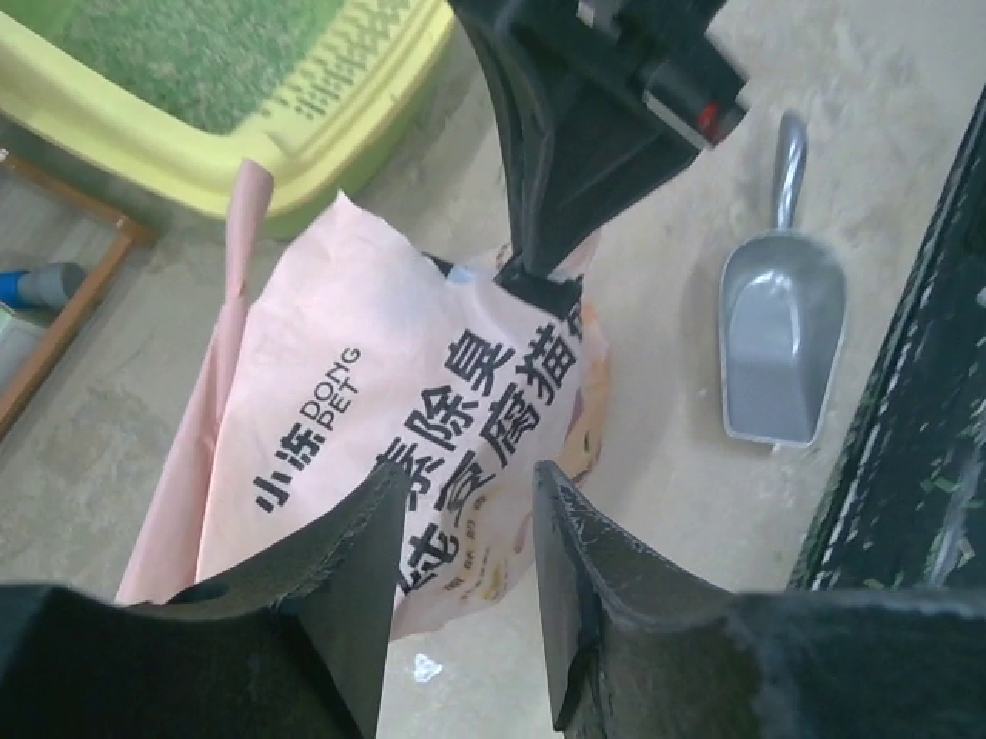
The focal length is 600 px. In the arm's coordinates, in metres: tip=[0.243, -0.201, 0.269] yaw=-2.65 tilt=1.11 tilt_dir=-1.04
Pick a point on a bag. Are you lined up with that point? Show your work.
Bag: pixel (367, 357)
Going straight down, the gripper lands at: (498, 505)
Error right in the image ≈ -0.046 m
Error up in the image ≈ 0.051 m
Image right, in the arm's axes = (cos(yaw), sin(yaw)) = (cos(-2.65), sin(-2.65)) = (-0.882, -0.472)
Image up, in the arm's axes = (-sin(yaw), cos(yaw)) = (0.472, -0.882)
Move = error right × image right + error up × image up = -0.046 × (-0.882, -0.472) + 0.051 × (0.472, -0.882) = (0.065, -0.023) m
Target = tip + move = (0.243, -0.201) + (0.065, -0.023) = (0.308, -0.224) m
Length of the move = √(0.065² + (-0.023)²) = 0.069 m
Lined up (within 0.02 m)? 0.069 ≥ 0.02, so no
